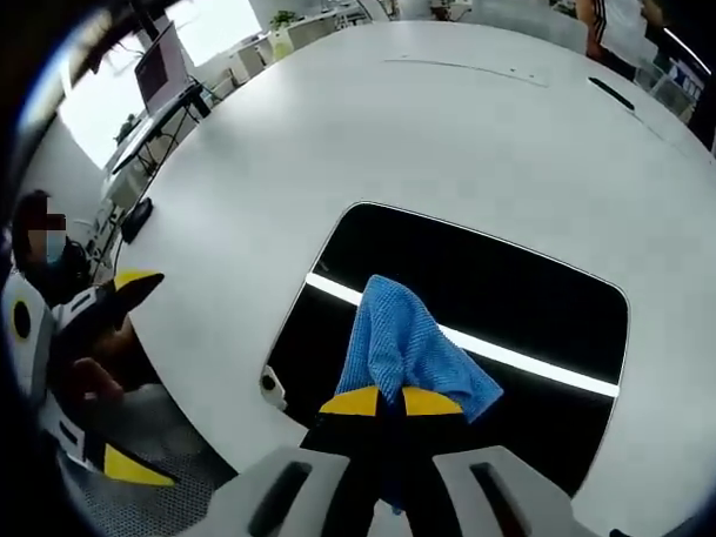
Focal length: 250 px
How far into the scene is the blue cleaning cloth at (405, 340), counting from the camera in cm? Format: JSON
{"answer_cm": 11.1}
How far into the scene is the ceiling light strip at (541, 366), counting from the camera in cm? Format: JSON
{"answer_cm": 10.6}
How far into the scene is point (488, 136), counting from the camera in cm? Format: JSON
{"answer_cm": 19.7}
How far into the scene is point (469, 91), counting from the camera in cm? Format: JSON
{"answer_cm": 24.5}
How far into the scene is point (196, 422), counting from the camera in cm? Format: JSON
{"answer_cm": 15.0}
